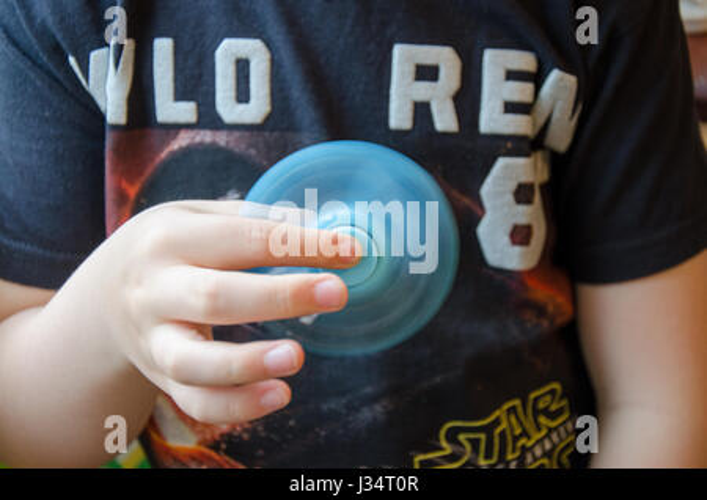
<question>open gripper how much for the blue plastic toy? Measure in cm.</question>
<answer>approx. 7.2 cm</answer>
<question>What distance separates the blue plastic toy from the camera? Measure in cm.</question>
<answer>approx. 32.4 cm</answer>
